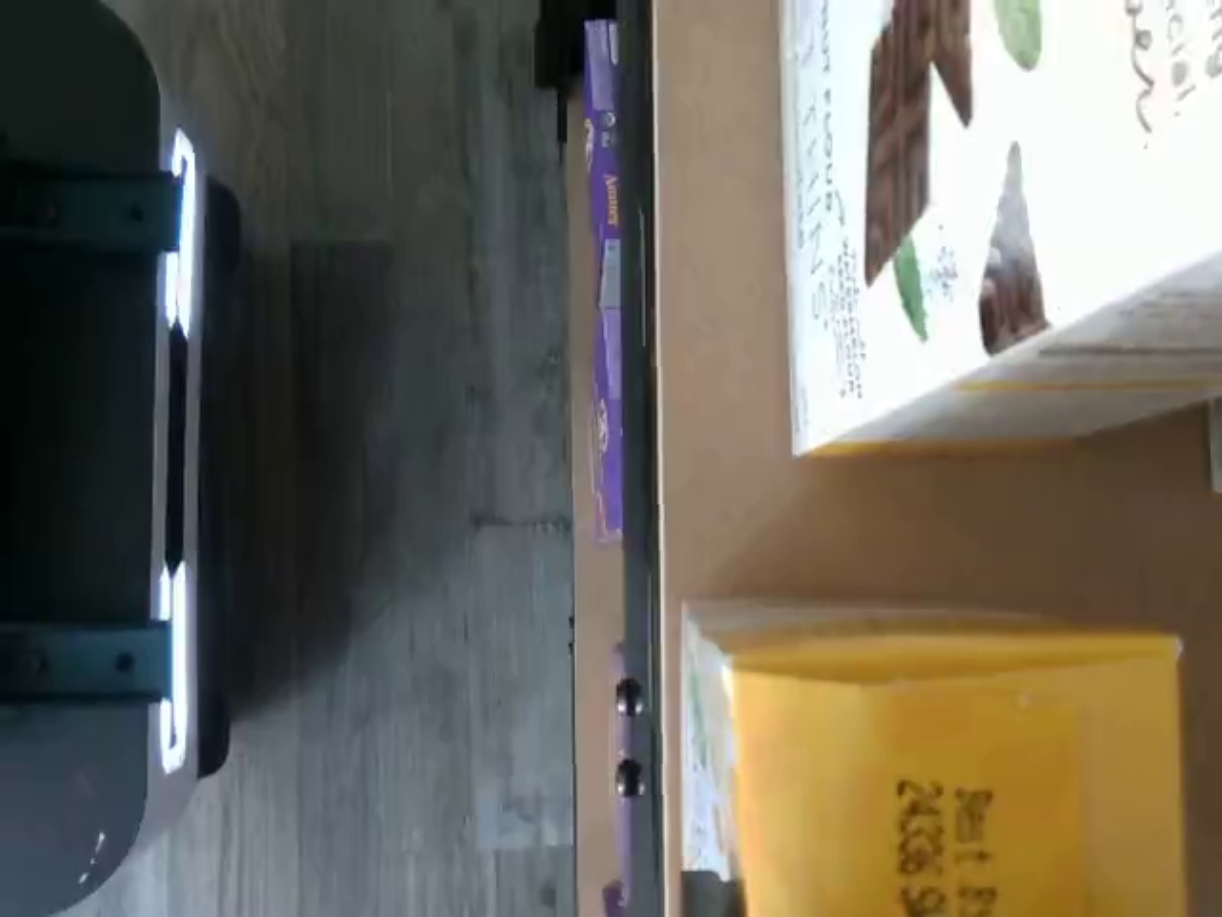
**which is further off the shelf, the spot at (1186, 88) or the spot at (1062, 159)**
The spot at (1186, 88)

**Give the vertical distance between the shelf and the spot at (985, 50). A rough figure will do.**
12 centimeters

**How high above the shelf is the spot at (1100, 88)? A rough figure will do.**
15 centimeters

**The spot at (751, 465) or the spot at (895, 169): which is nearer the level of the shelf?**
The spot at (751, 465)

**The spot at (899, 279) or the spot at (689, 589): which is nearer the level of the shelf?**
The spot at (689, 589)

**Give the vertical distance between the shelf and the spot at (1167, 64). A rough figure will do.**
16 centimeters

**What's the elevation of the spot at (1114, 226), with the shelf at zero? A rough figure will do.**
14 centimeters

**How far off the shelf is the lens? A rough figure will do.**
25 centimeters

